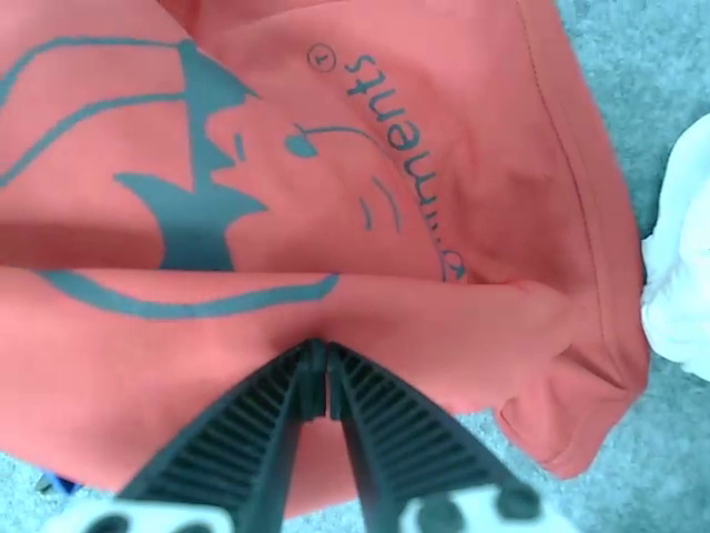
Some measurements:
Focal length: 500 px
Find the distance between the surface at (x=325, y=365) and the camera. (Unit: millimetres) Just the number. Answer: 122
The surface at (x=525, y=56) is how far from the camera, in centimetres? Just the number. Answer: 21.0
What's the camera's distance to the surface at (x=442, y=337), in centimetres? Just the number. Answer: 15.4
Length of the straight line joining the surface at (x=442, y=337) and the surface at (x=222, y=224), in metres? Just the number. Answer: 0.073
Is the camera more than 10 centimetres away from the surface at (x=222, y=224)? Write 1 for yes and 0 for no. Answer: 1
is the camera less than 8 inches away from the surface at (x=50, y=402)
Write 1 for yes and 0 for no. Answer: 1
